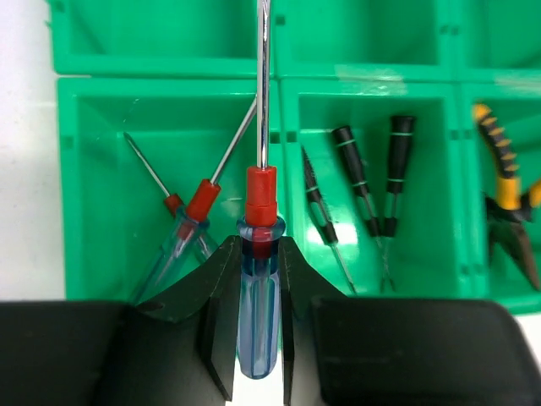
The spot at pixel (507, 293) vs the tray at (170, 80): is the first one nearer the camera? No
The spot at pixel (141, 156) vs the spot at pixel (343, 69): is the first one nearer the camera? No
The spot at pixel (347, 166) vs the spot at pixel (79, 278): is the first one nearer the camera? No
